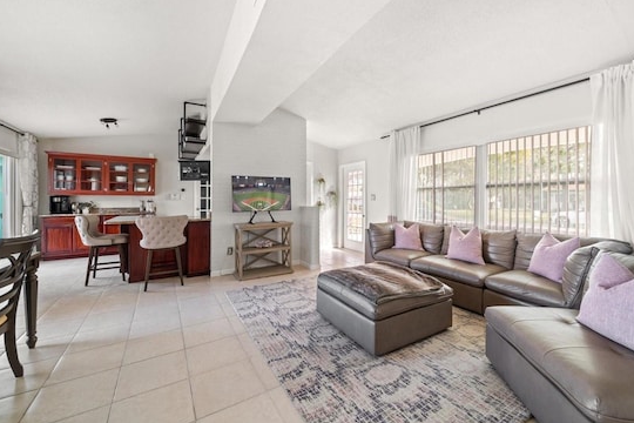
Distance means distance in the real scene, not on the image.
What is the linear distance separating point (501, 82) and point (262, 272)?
4.14 metres

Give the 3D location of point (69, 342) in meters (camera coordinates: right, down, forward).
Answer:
(-2.02, 1.07, 2.29)

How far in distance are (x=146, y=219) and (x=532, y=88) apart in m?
5.02

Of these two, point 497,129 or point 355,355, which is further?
point 497,129

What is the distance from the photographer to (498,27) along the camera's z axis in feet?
7.31

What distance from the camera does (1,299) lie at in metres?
1.59

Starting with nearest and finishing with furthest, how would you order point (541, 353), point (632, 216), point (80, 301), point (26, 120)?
1. point (541, 353)
2. point (632, 216)
3. point (80, 301)
4. point (26, 120)

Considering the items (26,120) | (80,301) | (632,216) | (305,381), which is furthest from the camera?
(26,120)

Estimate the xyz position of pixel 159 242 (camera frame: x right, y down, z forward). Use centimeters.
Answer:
(-205, 40, 357)

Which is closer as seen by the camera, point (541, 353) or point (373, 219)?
point (541, 353)

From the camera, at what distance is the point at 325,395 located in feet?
5.34

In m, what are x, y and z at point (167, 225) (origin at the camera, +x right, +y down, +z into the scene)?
(-1.94, 0.17, 3.56)

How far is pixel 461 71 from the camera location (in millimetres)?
2936

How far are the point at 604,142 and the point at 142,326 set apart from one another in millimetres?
4820

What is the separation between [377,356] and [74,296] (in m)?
3.65

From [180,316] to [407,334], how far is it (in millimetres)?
2231

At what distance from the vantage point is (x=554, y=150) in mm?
2986

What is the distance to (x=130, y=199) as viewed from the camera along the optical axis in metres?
6.28

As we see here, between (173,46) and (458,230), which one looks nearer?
(173,46)

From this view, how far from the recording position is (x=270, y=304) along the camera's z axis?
304 cm

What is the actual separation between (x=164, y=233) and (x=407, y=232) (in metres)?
3.40

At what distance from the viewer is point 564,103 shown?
112 inches

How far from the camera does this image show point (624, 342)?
1289 millimetres
